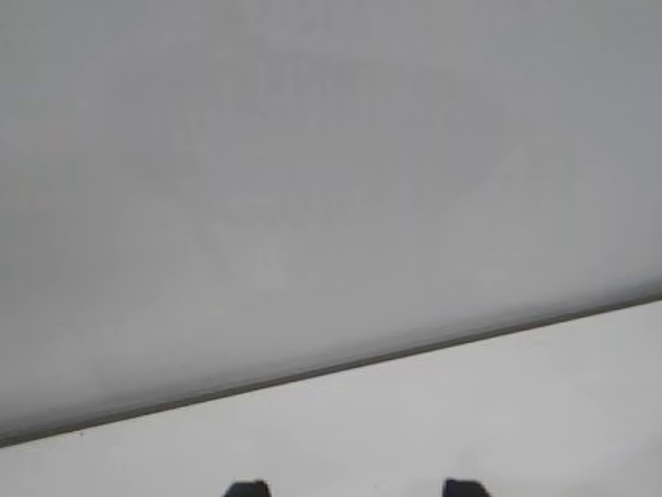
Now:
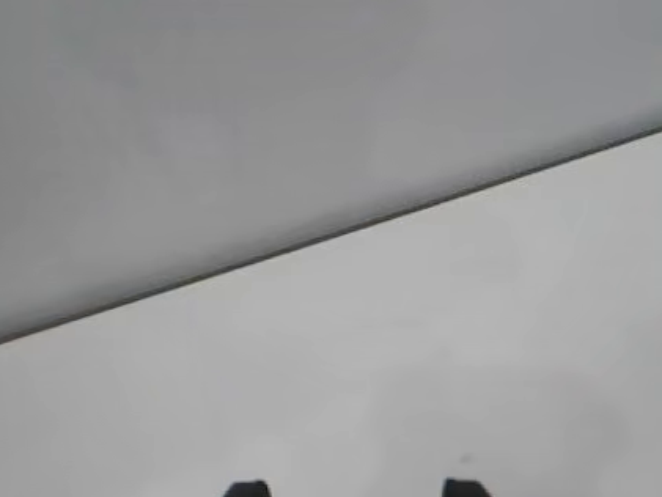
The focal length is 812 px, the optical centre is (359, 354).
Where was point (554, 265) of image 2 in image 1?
out of view
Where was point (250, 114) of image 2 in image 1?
[382, 229]
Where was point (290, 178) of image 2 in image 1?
[407, 294]
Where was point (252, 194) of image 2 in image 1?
[367, 306]
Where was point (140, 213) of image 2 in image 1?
[258, 316]
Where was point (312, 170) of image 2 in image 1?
[429, 288]
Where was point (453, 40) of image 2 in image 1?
[589, 173]
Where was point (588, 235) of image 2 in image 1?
out of view
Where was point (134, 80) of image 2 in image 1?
[280, 189]
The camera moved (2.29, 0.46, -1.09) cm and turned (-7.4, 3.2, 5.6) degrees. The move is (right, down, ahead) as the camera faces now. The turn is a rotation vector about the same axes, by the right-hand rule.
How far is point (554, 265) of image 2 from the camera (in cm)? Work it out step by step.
Same point in image 1: out of view, so can't triangulate
Depth ≈ 35.6 cm
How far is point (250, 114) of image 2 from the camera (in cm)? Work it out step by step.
Same point in image 1: (382, 229)
Lens distortion: small
Corrected for the turn = (382, 229) rotated by (7.4, -3.2, -5.6) degrees = (319, 119)
Shift in x = 319 - 250 = 69 px
Pixels from centre = 319 - 359 = -40 px
Depth = (focal length × move right - pixels from centre × move ahead) / shift = (812 × 2.29 - (-40) × (-1.09)) / 69 = (1859.48 - 43.6) / 69 = 1815.88 / 69 = 26.3 cm
